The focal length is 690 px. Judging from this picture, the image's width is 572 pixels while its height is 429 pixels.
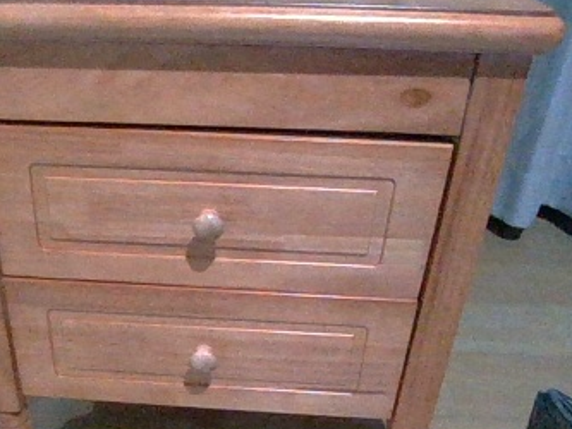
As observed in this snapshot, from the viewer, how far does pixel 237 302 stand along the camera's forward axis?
592 mm

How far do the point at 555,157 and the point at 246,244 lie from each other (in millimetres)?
793

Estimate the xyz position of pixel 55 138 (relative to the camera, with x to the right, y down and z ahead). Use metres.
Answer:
(-0.177, -0.059, 0.514)

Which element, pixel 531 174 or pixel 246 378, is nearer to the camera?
pixel 246 378

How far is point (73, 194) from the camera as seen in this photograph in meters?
0.537

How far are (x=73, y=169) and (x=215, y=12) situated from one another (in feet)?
0.546

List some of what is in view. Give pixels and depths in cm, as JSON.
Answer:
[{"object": "knob", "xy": [208, 223], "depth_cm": 55.1}]

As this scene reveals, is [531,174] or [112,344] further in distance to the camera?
[531,174]

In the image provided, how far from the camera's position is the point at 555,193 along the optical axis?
4.204ft

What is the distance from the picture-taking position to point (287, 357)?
2.031ft

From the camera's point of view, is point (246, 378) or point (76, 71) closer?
point (76, 71)

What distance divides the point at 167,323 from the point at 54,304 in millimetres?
102

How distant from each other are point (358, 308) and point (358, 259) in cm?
4.8

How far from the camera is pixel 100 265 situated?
0.568 meters

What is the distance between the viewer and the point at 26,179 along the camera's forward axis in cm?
52.9

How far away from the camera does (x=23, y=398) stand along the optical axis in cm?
63.4

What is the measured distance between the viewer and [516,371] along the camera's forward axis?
934mm

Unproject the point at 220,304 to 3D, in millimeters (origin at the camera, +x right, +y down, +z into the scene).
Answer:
(-57, 78, 591)
